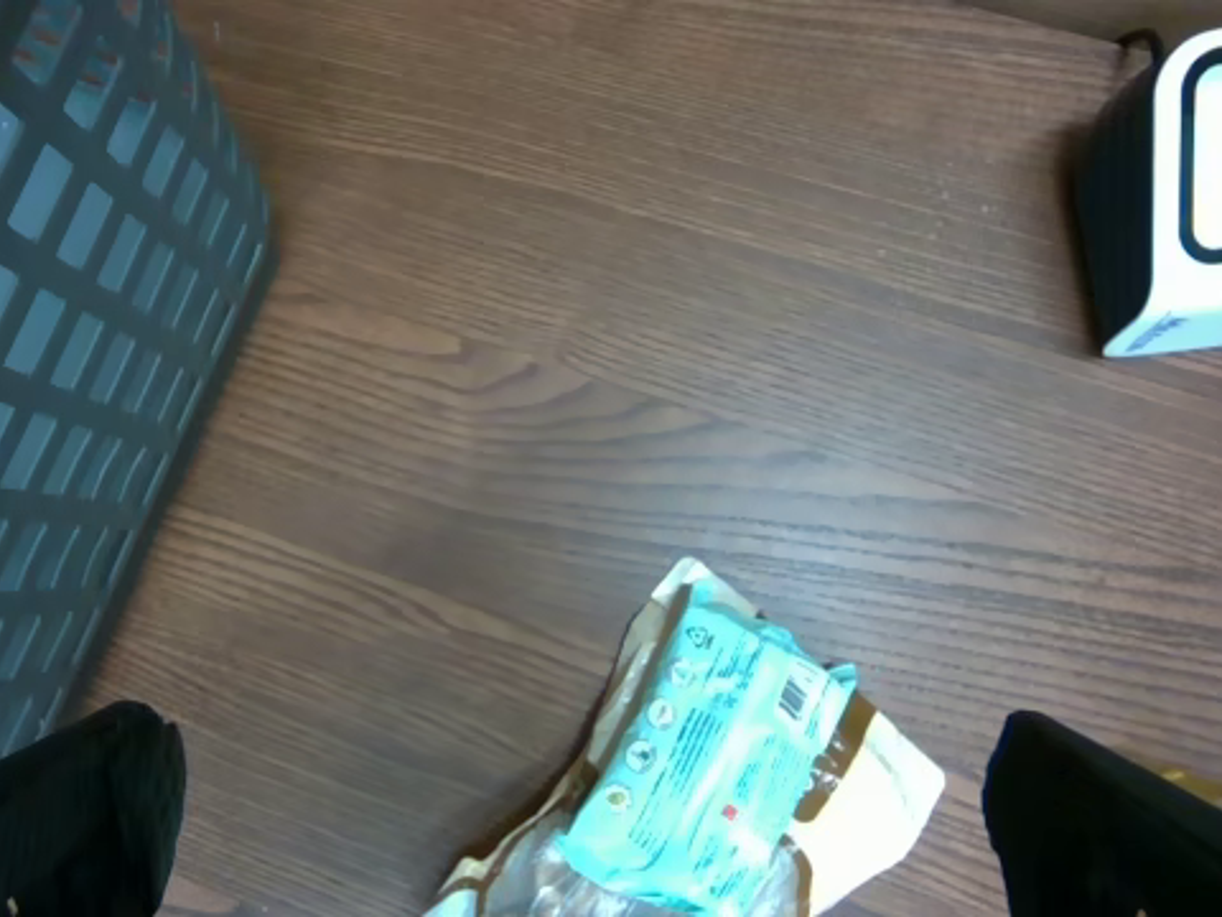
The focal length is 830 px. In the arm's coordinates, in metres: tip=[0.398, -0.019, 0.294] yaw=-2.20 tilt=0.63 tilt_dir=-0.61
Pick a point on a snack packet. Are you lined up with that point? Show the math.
Snack packet: at (731, 762)
Spot straight below the gripper: (575, 643)
Gap right in the image: about 0.064 m
Gap up in the image: about -0.046 m
Image right, in the arm's axes = (cos(yaw), sin(yaw)) = (cos(-2.20), sin(-2.20)) = (-0.589, -0.808)
Image up, in the arm's axes = (-sin(yaw), cos(yaw)) = (0.808, -0.589)
Move = gap right * image right + gap up * image up = 0.064 * (-0.589, -0.808) + (-0.046) * (0.808, -0.589) = (-0.075, -0.025) m
Target = tip + move = (0.398, -0.019) + (-0.075, -0.025) = (0.323, -0.044) m
Distance to move = sqrt((-0.075)^2 + (-0.025)^2) = 0.079 m
Lined up (within 0.02 m)? 0.079 >= 0.02, so no
